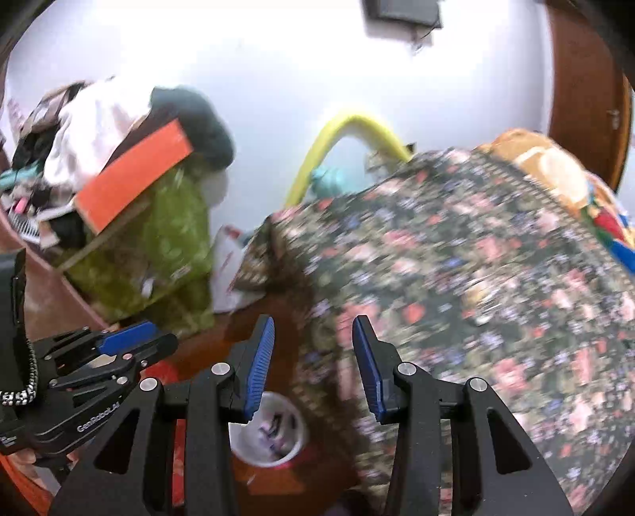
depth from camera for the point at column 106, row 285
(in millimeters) The camera is 496 mm from the point at column 106, row 285.
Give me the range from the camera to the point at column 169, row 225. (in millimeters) Depth: 503 mm.
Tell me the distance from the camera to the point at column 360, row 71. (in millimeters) Close to 795 mm.
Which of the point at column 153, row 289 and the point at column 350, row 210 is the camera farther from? The point at column 153, row 289 lies farther out.
